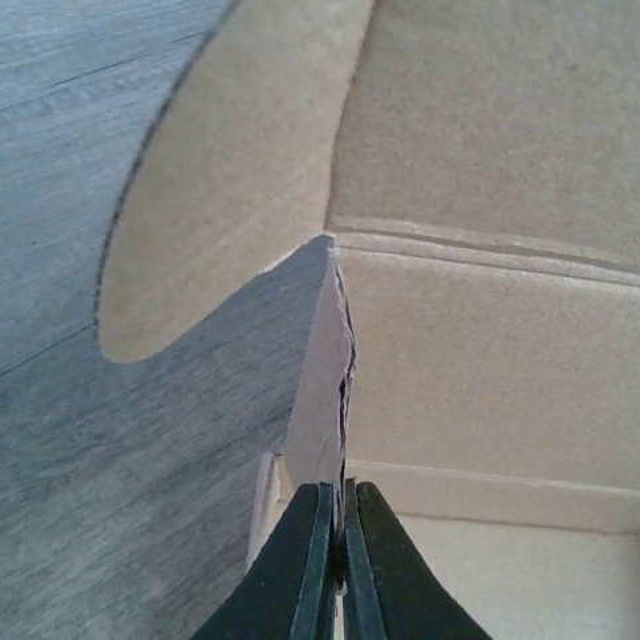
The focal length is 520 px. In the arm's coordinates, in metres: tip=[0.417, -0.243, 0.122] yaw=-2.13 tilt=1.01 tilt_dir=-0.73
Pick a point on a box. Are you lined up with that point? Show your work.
Box: at (526, 174)
Going straight down, the gripper lands at: (256, 579)
Offset right in the picture ≈ 0.015 m
Offset up in the picture ≈ 0.039 m
Picture right, in the arm's axes = (cos(yaw), sin(yaw)) = (cos(-2.13), sin(-2.13)) = (-0.531, -0.848)
Picture up, in the arm's axes = (-sin(yaw), cos(yaw)) = (0.848, -0.531)
Move = offset right * picture right + offset up * picture up = 0.015 * (-0.531, -0.848) + 0.039 * (0.848, -0.531) = (0.025, -0.033) m
Goal = tip + move = (0.417, -0.243) + (0.025, -0.033) = (0.442, -0.276) m
Distance to move = sqrt(0.025^2 + (-0.033)^2) = 0.041 m
Lined up (within 0.02 m)? 0.041 >= 0.02, so no
